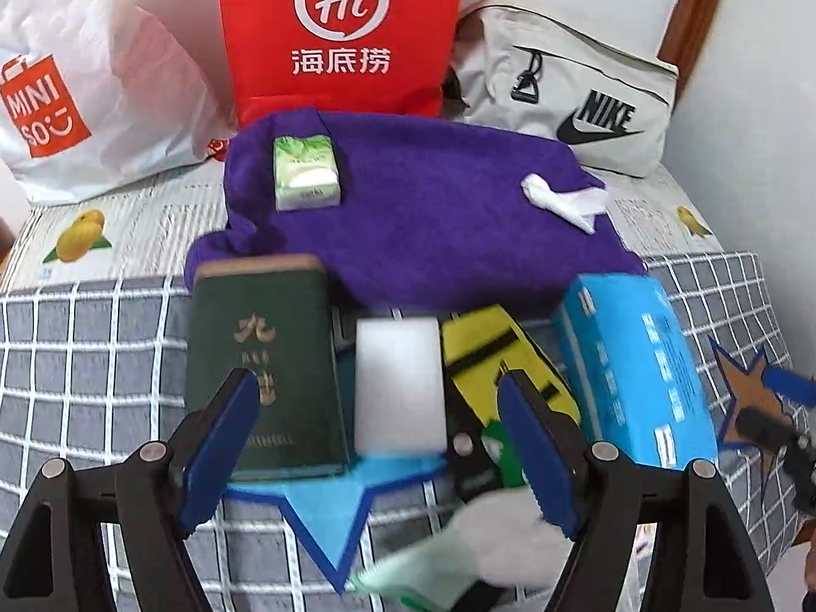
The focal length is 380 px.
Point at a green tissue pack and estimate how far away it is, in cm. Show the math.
Location: (307, 181)
Opposite edges: (274, 174), (337, 170)
Size in pixels = sqrt((337 - 274)**2 + (174 - 170)**2) = 63 px
Actual size ~ 5.3 cm
Depth = focal length * actual size / size in pixels = 380 * 5.3 / 63 = 32.0 cm
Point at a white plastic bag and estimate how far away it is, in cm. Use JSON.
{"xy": [94, 97], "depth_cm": 21.6}
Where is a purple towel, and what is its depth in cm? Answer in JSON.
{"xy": [434, 226], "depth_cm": 32.1}
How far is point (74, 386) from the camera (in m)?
0.201
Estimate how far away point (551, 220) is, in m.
0.343
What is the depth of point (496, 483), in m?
0.181
